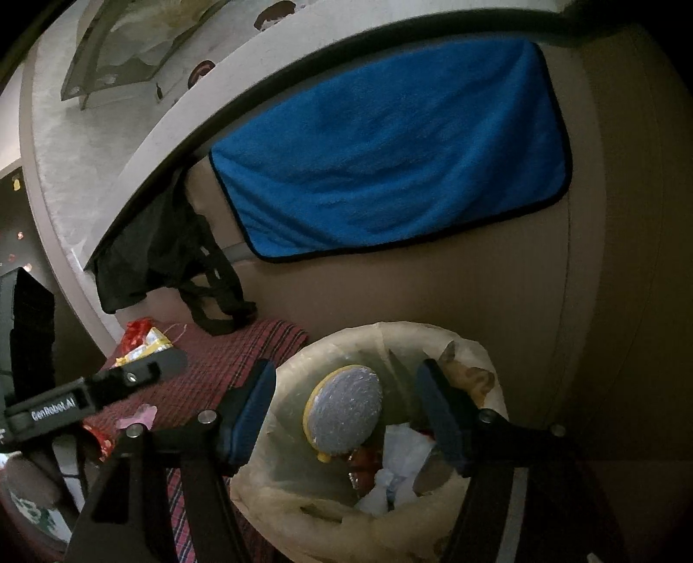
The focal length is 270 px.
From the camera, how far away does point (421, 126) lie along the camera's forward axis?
0.587ft

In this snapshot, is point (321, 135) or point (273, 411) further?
point (273, 411)

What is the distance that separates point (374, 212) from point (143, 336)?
0.48 meters

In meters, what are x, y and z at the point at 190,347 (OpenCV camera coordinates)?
(-0.269, 0.095, 0.404)

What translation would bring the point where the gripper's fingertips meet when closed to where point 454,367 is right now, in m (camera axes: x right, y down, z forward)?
(0.088, 0.024, 0.070)

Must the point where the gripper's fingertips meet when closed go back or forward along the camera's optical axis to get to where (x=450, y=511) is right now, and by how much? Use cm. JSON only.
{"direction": "back", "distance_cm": 2.5}

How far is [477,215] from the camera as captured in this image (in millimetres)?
206

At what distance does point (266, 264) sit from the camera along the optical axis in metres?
0.33

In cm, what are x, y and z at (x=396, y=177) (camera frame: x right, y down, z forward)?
(4.4, -10.0, 21.2)

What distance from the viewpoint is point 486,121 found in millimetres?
157

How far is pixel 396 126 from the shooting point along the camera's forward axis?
0.608 feet

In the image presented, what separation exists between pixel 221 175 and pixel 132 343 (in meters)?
0.38

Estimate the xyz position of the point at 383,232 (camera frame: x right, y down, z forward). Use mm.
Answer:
(36, -57, 245)

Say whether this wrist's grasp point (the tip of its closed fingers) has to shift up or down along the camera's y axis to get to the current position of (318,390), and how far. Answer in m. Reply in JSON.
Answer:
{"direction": "down", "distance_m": 0.054}

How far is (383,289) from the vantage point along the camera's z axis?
0.967 feet

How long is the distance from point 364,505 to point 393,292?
245 millimetres

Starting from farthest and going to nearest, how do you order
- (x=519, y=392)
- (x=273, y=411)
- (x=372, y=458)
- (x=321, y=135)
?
1. (x=519, y=392)
2. (x=372, y=458)
3. (x=273, y=411)
4. (x=321, y=135)

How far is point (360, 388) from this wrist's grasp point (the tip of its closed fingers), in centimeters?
13.9

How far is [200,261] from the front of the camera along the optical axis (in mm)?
301

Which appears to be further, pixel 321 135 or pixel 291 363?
pixel 291 363

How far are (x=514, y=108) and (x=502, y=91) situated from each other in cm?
1.7

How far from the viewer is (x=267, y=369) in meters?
0.11

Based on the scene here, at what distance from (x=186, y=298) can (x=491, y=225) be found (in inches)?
19.10

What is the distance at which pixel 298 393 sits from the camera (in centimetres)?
26.1

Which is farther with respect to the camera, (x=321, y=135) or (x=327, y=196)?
(x=327, y=196)

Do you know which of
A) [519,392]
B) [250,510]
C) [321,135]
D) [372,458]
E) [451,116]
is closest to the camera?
[250,510]

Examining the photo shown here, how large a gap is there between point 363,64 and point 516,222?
19.9 centimetres
